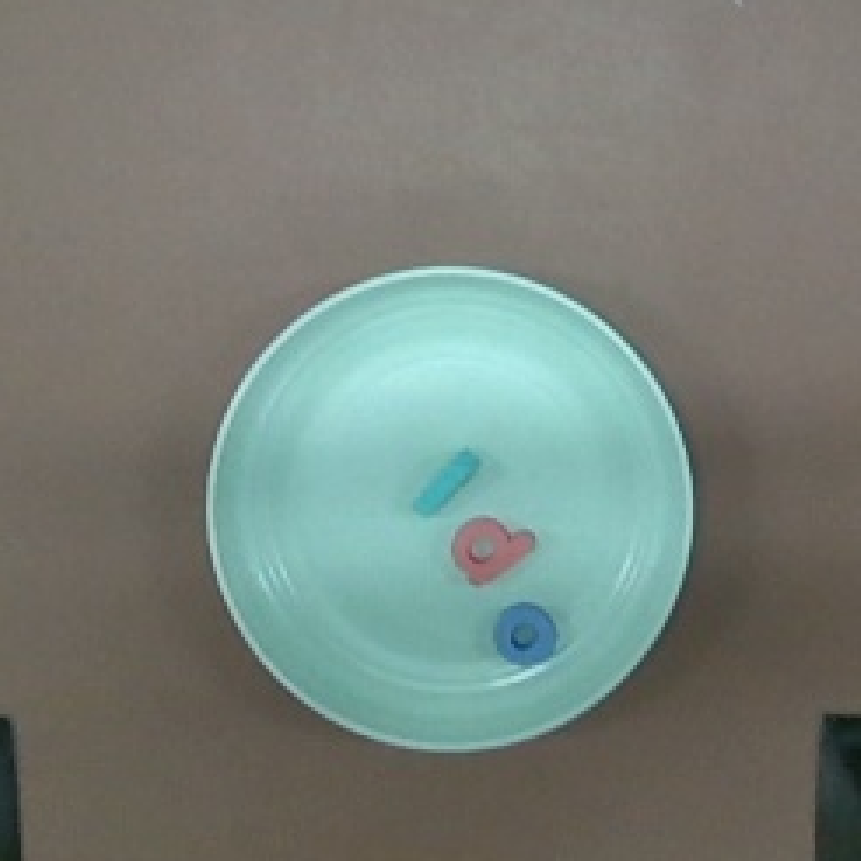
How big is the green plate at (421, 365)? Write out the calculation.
Actual size ≈ 19.7 cm
Opposite edges: (451, 267), (451, 750)
Size in the image = 750 − 267 = 483 px
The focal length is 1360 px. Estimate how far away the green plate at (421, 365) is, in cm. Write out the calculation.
Distance from the camera = focal length × actual size / size in the image = 1360 × 19.7 / 483 = 55.5 cm
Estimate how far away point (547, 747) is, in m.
0.574
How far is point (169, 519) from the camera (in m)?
0.577
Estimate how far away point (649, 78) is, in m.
0.571
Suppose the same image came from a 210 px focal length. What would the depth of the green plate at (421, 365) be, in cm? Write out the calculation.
Distance from the camera = focal length × actual size / size in the image = 210 × 19.7 / 483 = 8.6 cm
